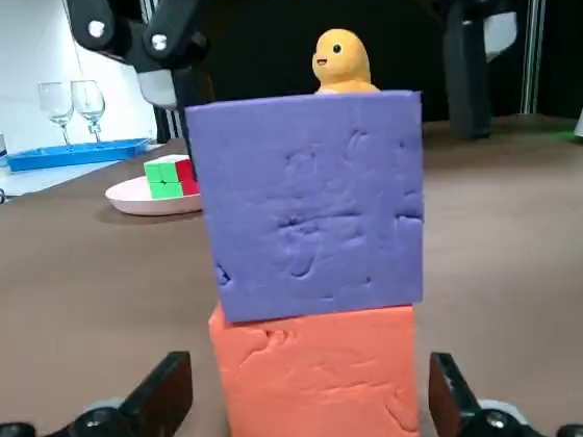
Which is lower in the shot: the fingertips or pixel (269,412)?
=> Pixel (269,412).
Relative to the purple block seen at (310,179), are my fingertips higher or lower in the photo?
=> Lower.
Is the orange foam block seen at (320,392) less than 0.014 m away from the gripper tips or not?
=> No.
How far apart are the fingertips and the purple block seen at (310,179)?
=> roughly 3.1 in
